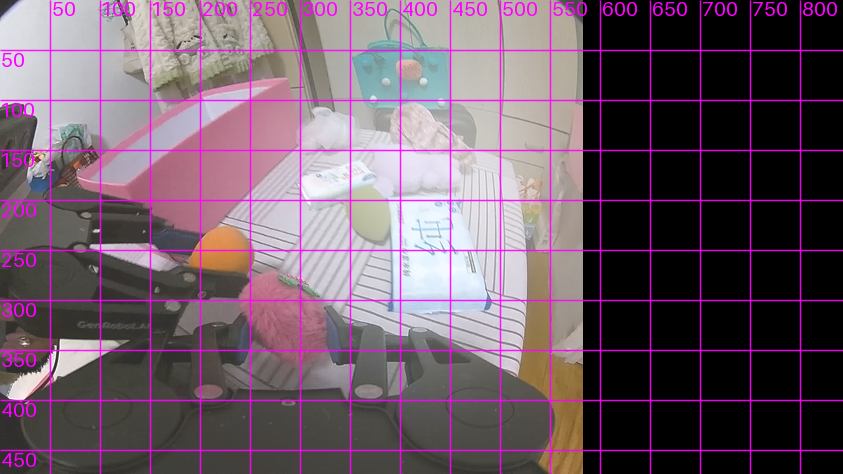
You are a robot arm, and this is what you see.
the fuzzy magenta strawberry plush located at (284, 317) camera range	13.0 cm
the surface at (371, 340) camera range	9.1 cm
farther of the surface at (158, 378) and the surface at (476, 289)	the surface at (476, 289)
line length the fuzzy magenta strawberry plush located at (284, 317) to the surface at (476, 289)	14.3 cm
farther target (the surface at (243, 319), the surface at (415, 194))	the surface at (415, 194)
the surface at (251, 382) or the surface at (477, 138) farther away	the surface at (477, 138)
